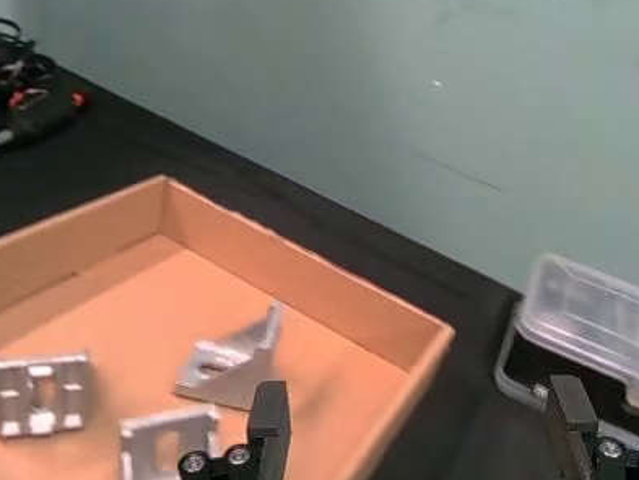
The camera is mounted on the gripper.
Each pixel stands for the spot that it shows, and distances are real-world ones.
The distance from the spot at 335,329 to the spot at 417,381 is 8.6 cm.
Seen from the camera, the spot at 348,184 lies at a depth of 81.7 cm.
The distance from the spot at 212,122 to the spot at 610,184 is 53.3 cm.
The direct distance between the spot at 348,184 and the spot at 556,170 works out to 26.4 cm.
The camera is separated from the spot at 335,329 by 37.3 cm.
